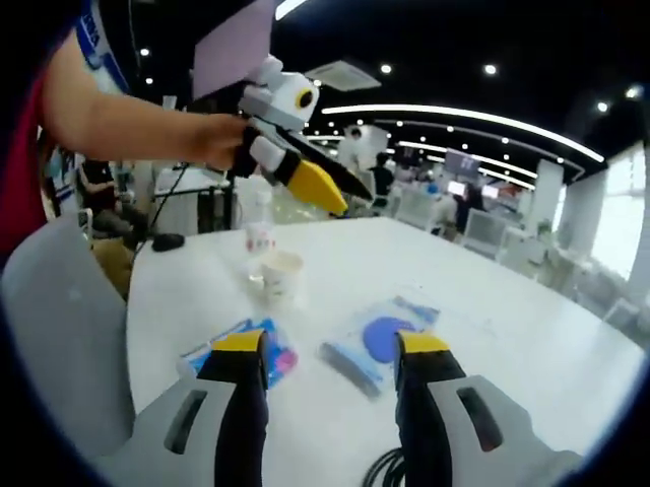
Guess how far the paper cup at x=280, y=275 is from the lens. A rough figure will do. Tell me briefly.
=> Roughly 323 millimeters from the viewpoint.
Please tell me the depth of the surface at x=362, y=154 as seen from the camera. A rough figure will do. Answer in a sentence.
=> I'd estimate 3509 millimeters.
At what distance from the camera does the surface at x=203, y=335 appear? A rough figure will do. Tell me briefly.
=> Close to 251 millimeters.
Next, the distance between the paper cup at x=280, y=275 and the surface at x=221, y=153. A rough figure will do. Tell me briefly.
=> Looks like 196 millimeters.
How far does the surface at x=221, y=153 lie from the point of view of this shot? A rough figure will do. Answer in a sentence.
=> Its depth is about 209 millimeters.
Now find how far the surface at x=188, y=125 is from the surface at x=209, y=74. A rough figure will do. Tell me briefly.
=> Best guess: 797 millimeters.
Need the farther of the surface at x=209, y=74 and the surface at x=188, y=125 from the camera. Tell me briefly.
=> Looks like the surface at x=209, y=74.
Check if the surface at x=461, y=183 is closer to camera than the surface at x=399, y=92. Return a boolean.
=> true
